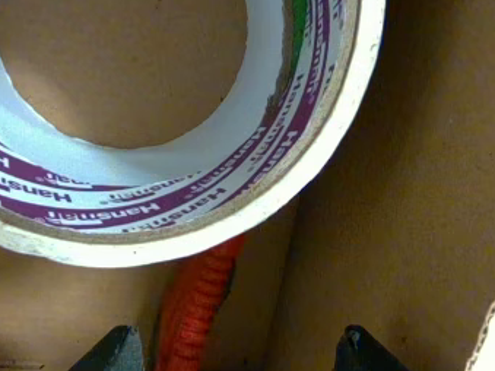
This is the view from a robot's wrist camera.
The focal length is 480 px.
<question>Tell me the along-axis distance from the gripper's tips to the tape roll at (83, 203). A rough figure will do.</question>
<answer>2 centimeters.</answer>
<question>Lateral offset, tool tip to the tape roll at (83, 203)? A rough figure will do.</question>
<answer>Left: 3 centimeters.</answer>
